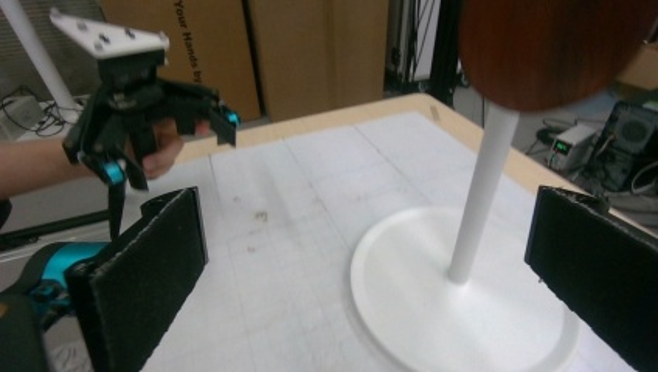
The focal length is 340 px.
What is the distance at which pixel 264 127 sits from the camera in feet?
2.127

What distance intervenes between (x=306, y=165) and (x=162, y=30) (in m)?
1.501

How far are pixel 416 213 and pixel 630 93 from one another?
2502 millimetres

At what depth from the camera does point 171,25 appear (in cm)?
160.0

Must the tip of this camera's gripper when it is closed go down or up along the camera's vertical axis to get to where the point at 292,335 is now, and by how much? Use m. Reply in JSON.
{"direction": "down", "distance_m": 0.126}

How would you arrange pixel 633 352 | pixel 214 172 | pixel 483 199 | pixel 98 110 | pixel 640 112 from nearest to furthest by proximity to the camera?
pixel 633 352 < pixel 483 199 < pixel 98 110 < pixel 214 172 < pixel 640 112

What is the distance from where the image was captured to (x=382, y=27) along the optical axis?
1.921 m

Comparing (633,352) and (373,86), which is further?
(373,86)

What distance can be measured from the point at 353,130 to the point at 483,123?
1567 millimetres

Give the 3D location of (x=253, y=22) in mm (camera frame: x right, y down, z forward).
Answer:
(-375, -818, 1683)

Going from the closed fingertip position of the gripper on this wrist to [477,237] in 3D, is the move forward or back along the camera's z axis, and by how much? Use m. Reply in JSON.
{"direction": "forward", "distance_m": 0.171}

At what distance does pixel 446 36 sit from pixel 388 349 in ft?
4.297

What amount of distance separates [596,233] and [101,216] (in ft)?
5.555

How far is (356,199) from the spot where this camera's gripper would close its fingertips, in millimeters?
332

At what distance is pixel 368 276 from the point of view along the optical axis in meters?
0.330

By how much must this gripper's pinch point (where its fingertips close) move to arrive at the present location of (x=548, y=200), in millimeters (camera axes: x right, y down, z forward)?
(46, -3, -29)

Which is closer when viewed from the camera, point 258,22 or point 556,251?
point 556,251

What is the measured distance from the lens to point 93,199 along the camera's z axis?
1540mm

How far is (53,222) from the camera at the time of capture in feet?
4.557

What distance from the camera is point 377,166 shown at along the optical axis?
0.499 m

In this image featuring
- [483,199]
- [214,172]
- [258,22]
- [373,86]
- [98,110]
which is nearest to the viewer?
[483,199]

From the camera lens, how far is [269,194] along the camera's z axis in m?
0.459

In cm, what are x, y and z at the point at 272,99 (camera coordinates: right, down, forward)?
(-31.6, -48.0, 189.0)

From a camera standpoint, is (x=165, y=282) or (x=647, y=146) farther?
(x=647, y=146)

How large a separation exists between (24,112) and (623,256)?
2.543 metres

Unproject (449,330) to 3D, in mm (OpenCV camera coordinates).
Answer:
(101, 123, 283)

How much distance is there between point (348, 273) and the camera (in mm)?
348
